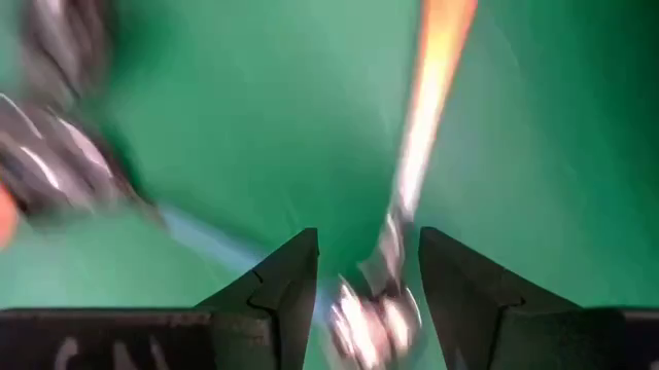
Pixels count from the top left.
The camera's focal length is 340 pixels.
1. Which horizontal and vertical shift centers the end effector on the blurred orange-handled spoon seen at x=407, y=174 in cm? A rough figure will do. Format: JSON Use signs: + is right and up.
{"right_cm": 2, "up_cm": 2}
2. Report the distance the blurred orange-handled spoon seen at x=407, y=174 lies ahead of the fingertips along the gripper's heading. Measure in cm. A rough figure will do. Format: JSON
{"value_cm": 3}
